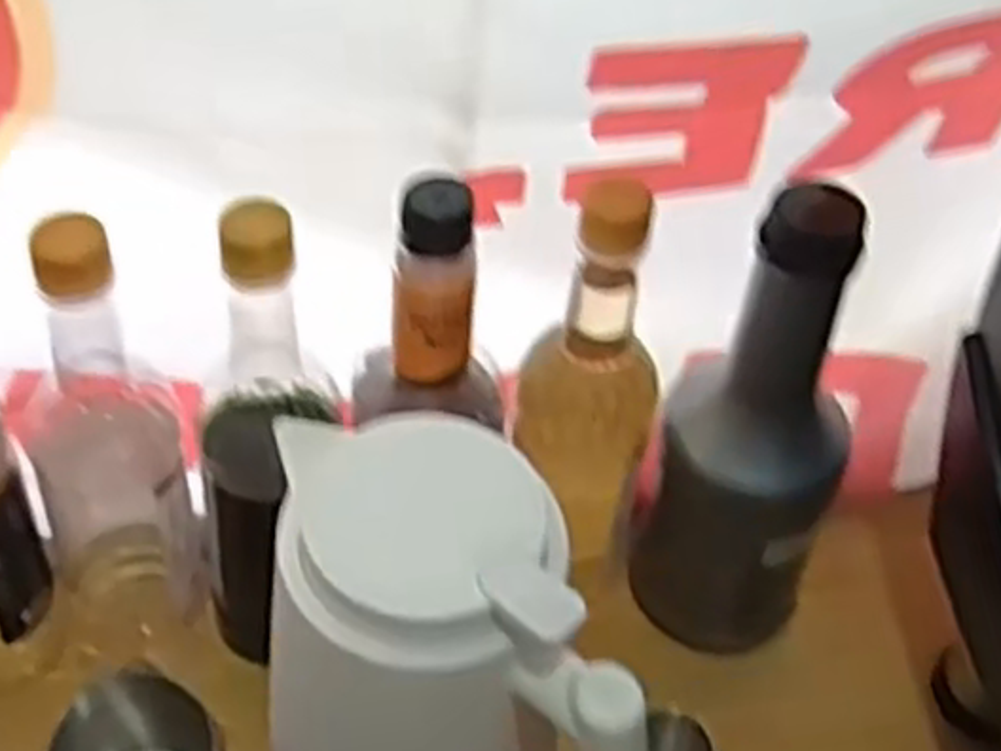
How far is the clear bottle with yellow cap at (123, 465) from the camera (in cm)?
60.0
